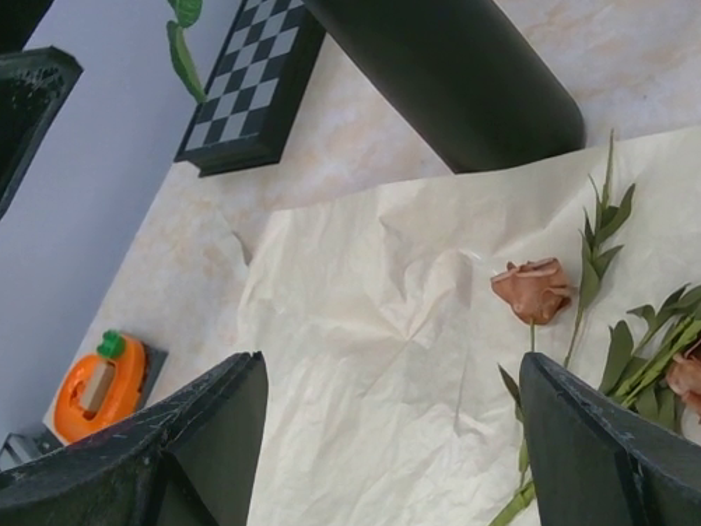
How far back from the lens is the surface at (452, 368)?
approx. 41.1 centimetres
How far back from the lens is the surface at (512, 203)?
approx. 40.9 centimetres
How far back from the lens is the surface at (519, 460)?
approx. 34.5 centimetres
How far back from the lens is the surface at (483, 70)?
approx. 34.6 centimetres
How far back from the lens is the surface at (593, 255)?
approx. 37.0 centimetres
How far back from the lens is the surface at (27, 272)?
approx. 82.4 centimetres
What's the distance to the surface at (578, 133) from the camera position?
approx. 41.2 centimetres
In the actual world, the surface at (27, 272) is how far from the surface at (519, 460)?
approx. 71.4 centimetres
